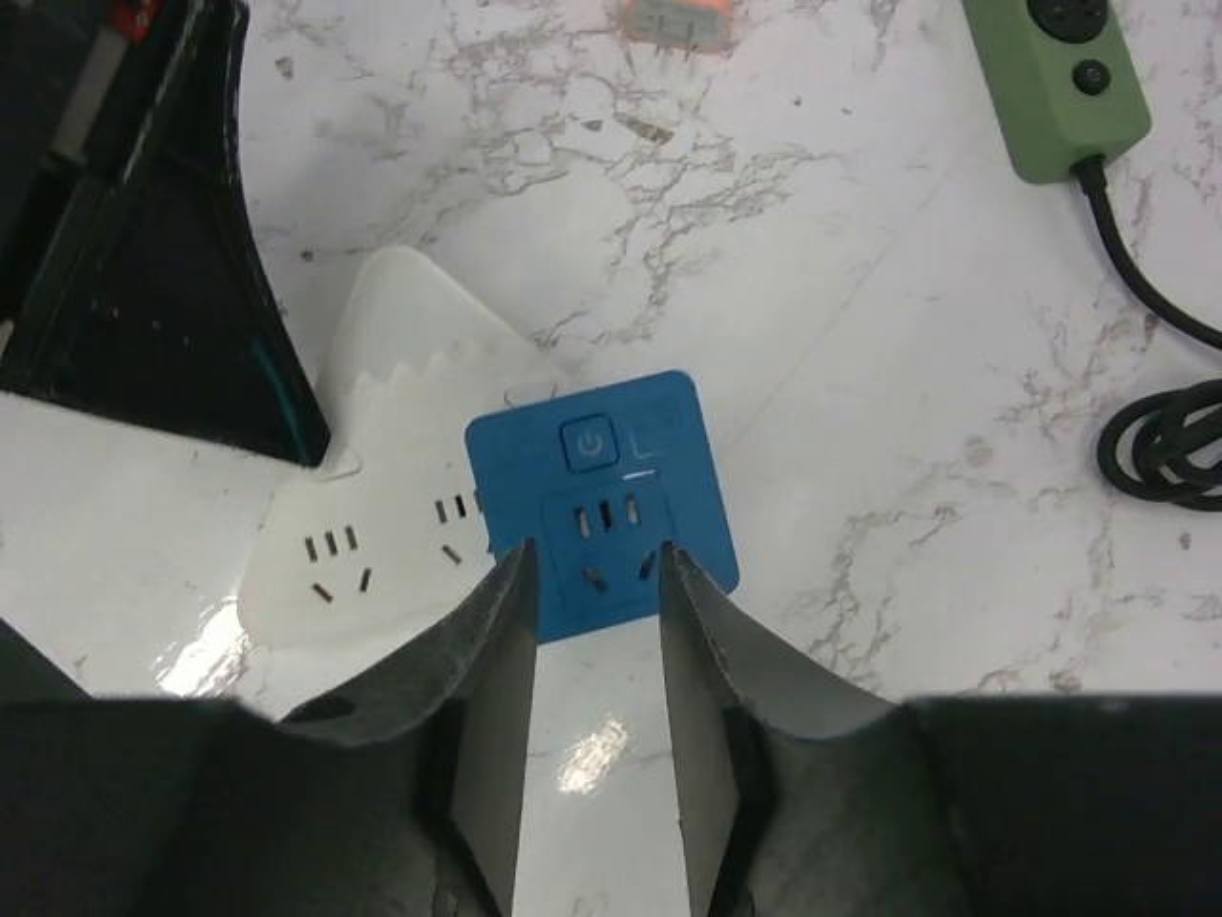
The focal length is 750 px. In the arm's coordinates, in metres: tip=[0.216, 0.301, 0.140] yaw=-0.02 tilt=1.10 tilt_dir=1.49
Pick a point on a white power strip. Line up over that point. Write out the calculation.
White power strip: pixel (375, 539)
Going straight down, the gripper lands at: (576, 583)
Error right in the image ≈ -0.061 m
Error up in the image ≈ 0.016 m
Image right, in the arm's axes = (cos(yaw), sin(yaw)) = (cos(-0.02), sin(-0.02)) = (1.000, -0.020)
Image up, in the arm's axes = (-sin(yaw), cos(yaw)) = (0.020, 1.000)
Move = error right × image right + error up × image up = -0.061 × (1.000, -0.020) + 0.016 × (0.020, 1.000) = (-0.061, 0.017) m
New position = tip + move = (0.216, 0.301) + (-0.061, 0.017) = (0.155, 0.318) m
Length of the move = √((-0.061)² + 0.017²) = 0.063 m
Lined up to begin with (within 0.02 m)? 0.063 ≥ 0.02, so no
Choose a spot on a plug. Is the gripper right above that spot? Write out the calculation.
Plug: pixel (604, 476)
Going straight down, the gripper lands at: (576, 583)
Error right in the image ≈ 0.007 m
Error up in the image ≈ 0.029 m
Image right, in the arm's axes = (cos(yaw), sin(yaw)) = (cos(-0.02), sin(-0.02)) = (1.000, -0.020)
Image up, in the arm's axes = (-sin(yaw), cos(yaw)) = (0.020, 1.000)
Move = error right × image right + error up × image up = 0.007 × (1.000, -0.020) + 0.029 × (0.020, 1.000) = (0.008, 0.029) m
New position = tip + move = (0.216, 0.301) + (0.008, 0.029) = (0.224, 0.330) m
Length of the move = √(0.008² + 0.029²) = 0.030 m
Lined up (within 0.02 m)? 0.030 ≥ 0.02, so no
